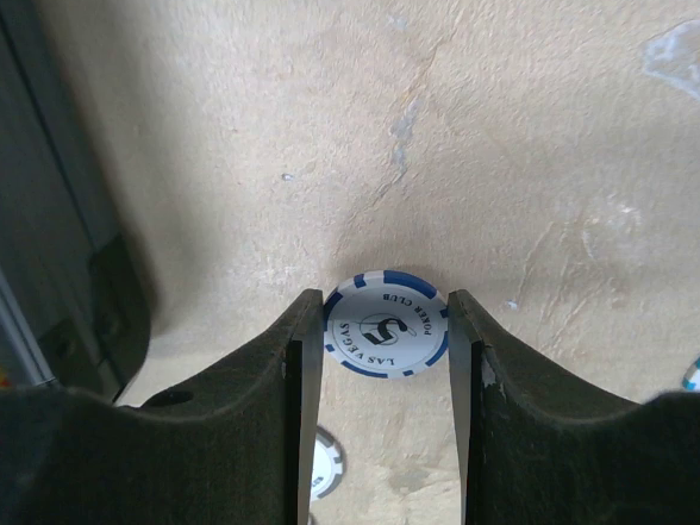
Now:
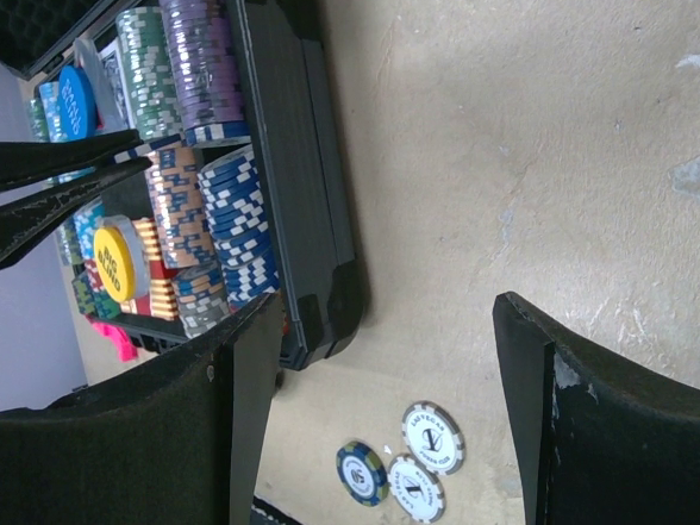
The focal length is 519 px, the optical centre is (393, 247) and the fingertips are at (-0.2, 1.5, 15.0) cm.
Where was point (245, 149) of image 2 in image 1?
out of view
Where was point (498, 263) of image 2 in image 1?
[388, 201]
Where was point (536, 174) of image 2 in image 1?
[451, 59]
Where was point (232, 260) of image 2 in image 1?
out of view
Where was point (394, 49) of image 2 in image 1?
out of view
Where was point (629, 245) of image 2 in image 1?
[582, 151]
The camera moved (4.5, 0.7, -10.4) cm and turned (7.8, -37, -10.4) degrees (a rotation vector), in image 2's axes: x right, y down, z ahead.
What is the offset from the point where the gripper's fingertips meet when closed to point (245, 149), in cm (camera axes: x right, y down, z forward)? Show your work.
Match in image 1: out of view, so can't triangulate
Estimated depth: about 26.4 cm
Right of the camera = (x - centre x) * depth / focal length = (245 - 393) * 26.4 / 519 = -7.5 cm
Down from the camera = (y - centre y) * depth / focal length = (149 - 247) * 26.4 / 519 = -5.0 cm
Offset = (right, down, depth) - fingertips = (-7.5, -5.0, 26.4) - (-0.2, 1.5, 15.0) = (-7.3, -6.5, 11.4) cm
Would the fingertips close on that exact spot? no
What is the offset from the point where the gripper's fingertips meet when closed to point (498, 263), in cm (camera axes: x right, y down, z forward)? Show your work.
Match in image 1: (388, 201)
Lens distortion: small
With the camera's turn undone = (388, 201) rotated by (-7.8, 37, 10.4) degrees = (778, 308)
Disparity in x = 778 - 498 = 280 px
Pixels from centre = 778 - 393 = 385 px
Depth = (focal length * move right - pixels from centre * move ahead) / disparity = (519 * 4.5 - 385 * (-10.4)) / 280 = (2335.5 - (-4004)) / 280 = 6339.5 / 280 = 22.6 cm
Right of the camera = (x - centre x) * depth / focal length = (498 - 393) * 22.6 / 519 = 4.6 cm
Down from the camera = (y - centre y) * depth / focal length = (263 - 247) * 22.6 / 519 = 0.7 cm
Offset = (right, down, depth) - fingertips = (4.6, 0.7, 22.6) - (-0.2, 1.5, 15.0) = (4.8, -0.8, 7.6) cm
Would the fingertips close on that exact spot? no
